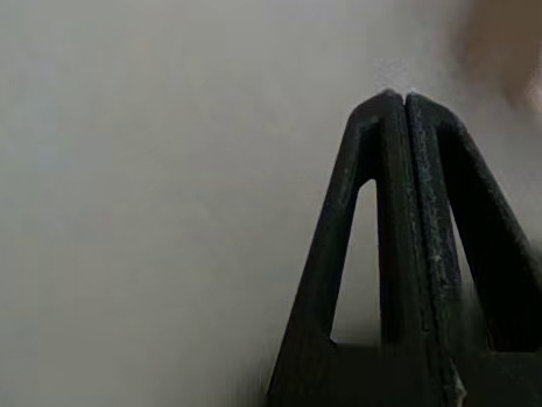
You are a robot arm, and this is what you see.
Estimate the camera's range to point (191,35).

It's about 60.3 cm away.

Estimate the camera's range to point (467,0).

It's about 60.2 cm away.

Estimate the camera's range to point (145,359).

It's about 72.0 cm away.

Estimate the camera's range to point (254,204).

It's about 66.6 cm away.

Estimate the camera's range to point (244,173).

It's about 65.3 cm away.

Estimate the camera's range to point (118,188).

It's about 65.4 cm away.

